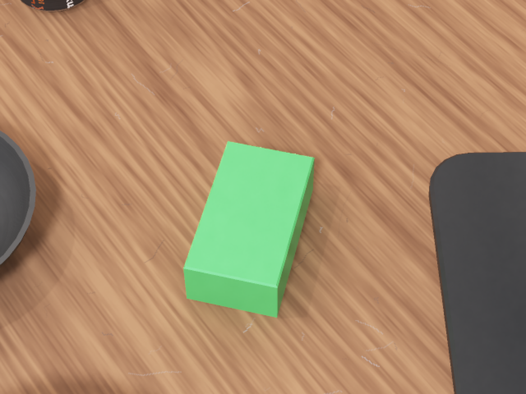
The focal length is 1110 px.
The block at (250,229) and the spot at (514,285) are 139 mm apart.
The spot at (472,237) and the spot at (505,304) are 43 mm apart.
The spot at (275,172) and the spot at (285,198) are 18 mm apart.
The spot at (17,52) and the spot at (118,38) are 63 mm apart.
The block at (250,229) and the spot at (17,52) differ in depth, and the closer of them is the block at (250,229).
